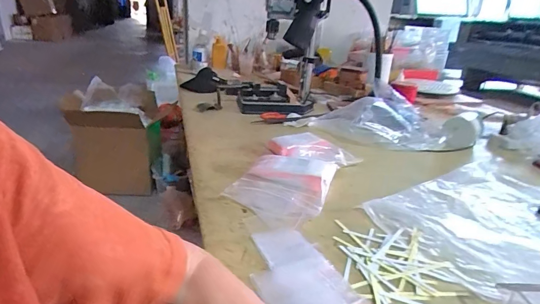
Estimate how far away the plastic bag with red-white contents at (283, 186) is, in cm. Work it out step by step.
Opposite edges: (328, 140), (263, 223)
Physical size ≈ 20.5 cm
Size in the image = √((328 - 263)² + (223 - 140)²) = 105 px
Focal length ≈ 360 px
Distance from the camera = focal length × physical size / size in the image = 360 × 20.5 / 105 = 70.3 cm
